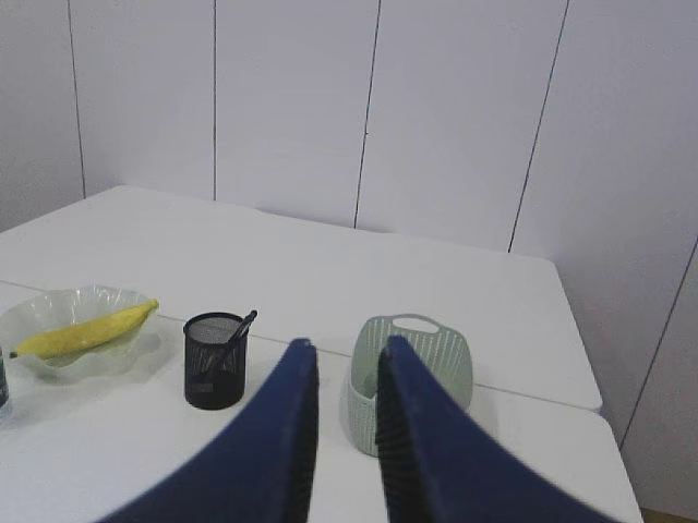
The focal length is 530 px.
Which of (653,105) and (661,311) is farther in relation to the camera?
(661,311)

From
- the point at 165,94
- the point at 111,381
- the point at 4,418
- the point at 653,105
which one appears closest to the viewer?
the point at 4,418

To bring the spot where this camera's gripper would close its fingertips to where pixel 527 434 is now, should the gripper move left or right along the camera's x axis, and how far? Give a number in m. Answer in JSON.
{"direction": "right", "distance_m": 0.240}

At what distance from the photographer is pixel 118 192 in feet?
4.819

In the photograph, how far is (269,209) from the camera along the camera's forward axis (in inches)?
56.94

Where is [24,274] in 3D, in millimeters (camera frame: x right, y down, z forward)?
(-605, 62, 1002)

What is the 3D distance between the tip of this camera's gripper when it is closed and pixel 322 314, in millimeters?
858

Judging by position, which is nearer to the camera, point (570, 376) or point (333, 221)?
point (570, 376)

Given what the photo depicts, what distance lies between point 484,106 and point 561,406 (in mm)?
681

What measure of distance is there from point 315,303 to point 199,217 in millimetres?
507

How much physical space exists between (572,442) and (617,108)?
2.441 ft

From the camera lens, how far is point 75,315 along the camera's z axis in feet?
2.775

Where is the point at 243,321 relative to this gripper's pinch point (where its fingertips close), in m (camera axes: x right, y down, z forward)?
(-0.137, 0.080, 0.573)

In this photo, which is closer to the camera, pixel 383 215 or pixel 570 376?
pixel 570 376

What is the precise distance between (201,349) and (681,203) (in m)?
1.065

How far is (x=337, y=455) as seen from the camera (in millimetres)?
655

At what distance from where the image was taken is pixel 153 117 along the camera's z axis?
4.721ft

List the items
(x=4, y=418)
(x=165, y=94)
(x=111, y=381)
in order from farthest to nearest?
(x=165, y=94) → (x=111, y=381) → (x=4, y=418)

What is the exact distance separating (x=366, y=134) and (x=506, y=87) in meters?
0.332

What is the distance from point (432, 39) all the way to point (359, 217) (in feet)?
1.509

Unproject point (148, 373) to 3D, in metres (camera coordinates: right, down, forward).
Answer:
(-0.286, 0.189, 0.765)

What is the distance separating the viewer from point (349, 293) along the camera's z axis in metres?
1.058

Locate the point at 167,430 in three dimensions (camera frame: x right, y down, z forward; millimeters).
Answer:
(-226, 235, 665)

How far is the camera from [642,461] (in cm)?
146.5

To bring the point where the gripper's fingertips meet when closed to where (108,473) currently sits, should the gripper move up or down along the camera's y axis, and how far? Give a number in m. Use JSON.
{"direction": "down", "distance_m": 0.233}

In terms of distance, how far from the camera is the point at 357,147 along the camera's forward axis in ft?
4.294

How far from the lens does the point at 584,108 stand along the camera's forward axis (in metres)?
1.158
